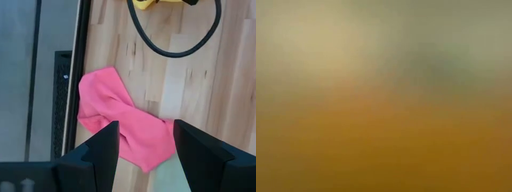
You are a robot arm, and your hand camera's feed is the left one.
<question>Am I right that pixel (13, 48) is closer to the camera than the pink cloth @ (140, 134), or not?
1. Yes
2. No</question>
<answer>2.</answer>
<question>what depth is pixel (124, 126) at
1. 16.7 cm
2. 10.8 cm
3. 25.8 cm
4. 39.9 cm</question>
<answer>4.</answer>
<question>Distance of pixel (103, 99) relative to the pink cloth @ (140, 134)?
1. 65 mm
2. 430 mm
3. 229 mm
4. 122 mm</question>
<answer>4.</answer>
